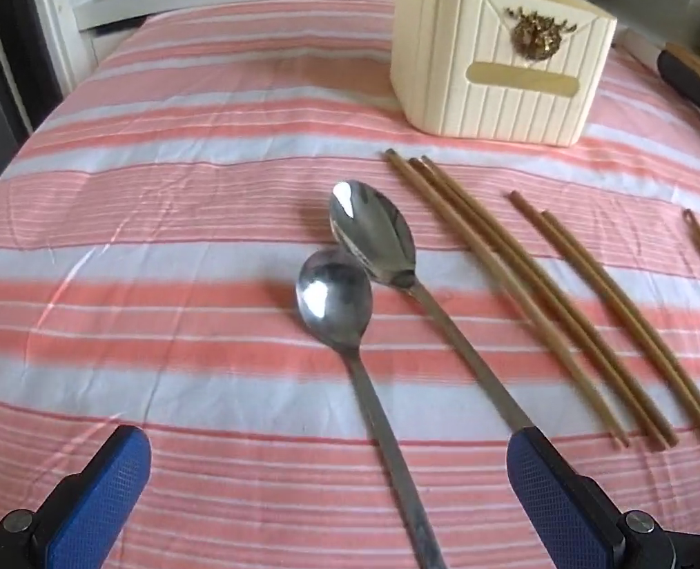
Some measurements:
between the point at (x=575, y=151) and the point at (x=39, y=14) which is further from camera the point at (x=39, y=14)
between the point at (x=250, y=259) and the point at (x=647, y=152) which is further from camera the point at (x=647, y=152)
between the point at (x=632, y=22) and the point at (x=338, y=126) which is further from camera the point at (x=632, y=22)
